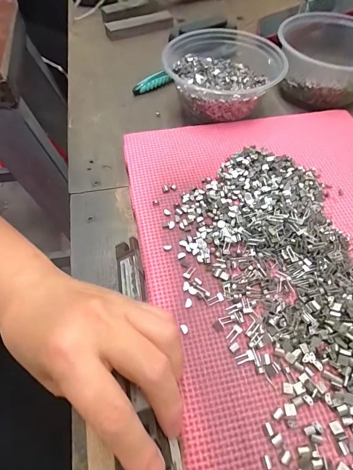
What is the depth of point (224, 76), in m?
0.324
